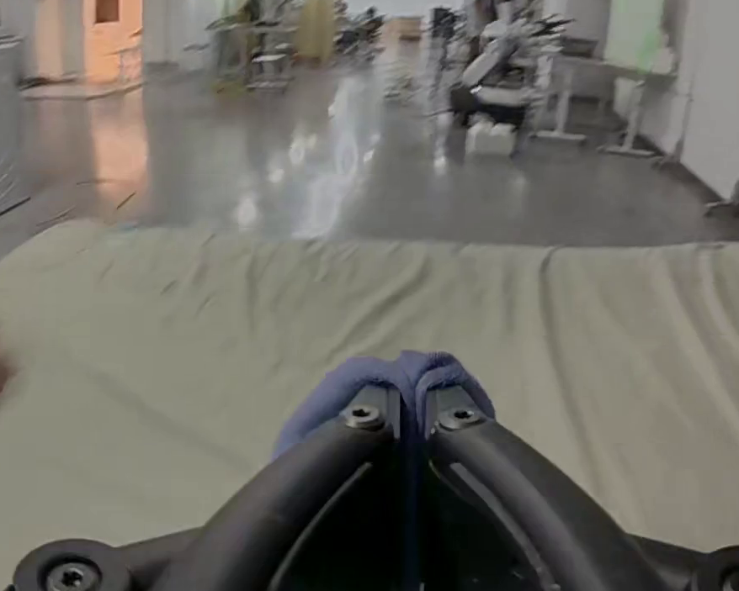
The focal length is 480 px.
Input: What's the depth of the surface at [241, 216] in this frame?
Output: 2.34 m.
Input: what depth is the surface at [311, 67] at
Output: 6.19 m.
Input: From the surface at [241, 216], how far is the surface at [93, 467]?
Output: 1.96 m.
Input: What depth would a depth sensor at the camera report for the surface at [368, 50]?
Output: 6.10 m.
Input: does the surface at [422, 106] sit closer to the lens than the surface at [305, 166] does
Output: No.
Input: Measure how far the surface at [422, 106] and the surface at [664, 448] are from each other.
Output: 4.59 m.
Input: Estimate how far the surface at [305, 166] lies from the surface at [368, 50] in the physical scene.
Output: 4.01 m.
